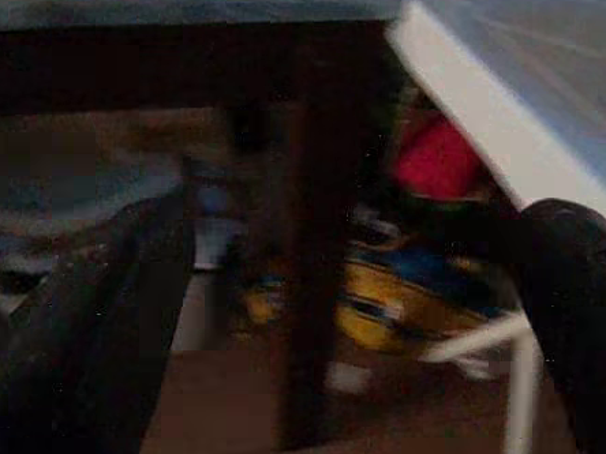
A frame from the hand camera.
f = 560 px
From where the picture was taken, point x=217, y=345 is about 0.940 m away.
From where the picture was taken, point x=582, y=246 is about 0.079 m away.
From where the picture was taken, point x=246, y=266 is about 0.903 m away.
